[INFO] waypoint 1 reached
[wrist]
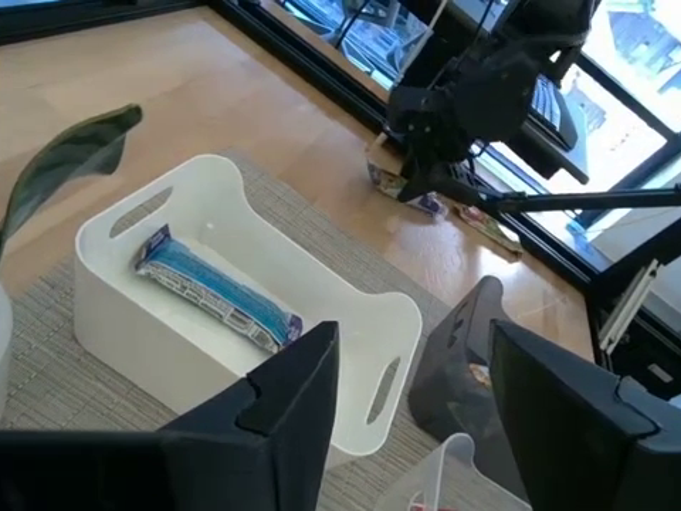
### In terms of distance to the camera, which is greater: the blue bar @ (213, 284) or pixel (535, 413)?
blue bar @ (213, 284)

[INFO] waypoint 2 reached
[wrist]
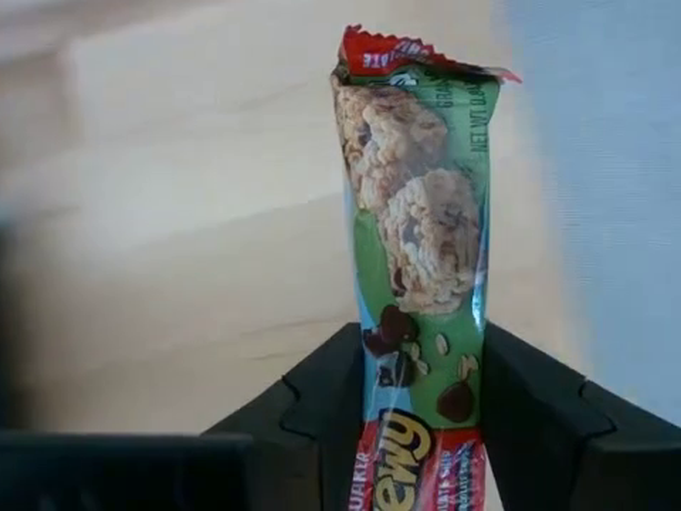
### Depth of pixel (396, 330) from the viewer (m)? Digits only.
0.086

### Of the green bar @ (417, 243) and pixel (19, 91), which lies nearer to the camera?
green bar @ (417, 243)

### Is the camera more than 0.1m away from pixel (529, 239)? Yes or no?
yes

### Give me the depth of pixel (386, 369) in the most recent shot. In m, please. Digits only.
0.087

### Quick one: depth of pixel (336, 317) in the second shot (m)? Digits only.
0.185

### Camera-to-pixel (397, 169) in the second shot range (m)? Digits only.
0.086

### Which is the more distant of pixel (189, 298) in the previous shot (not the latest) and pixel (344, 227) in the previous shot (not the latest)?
pixel (344, 227) in the previous shot (not the latest)

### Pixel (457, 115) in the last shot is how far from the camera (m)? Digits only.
0.087

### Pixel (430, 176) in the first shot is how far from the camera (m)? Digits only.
0.548

